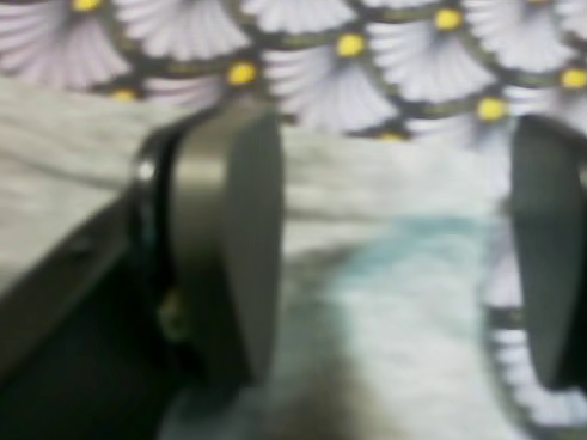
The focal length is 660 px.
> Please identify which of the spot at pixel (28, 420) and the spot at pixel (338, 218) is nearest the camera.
spot at pixel (28, 420)
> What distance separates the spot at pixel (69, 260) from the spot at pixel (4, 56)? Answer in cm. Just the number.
8.7
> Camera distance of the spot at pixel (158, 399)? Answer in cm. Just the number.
9.7
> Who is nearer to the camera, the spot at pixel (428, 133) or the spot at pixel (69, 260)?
spot at pixel (69, 260)
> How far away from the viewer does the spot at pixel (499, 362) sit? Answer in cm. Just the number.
14.2
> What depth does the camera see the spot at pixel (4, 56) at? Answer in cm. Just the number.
15.5
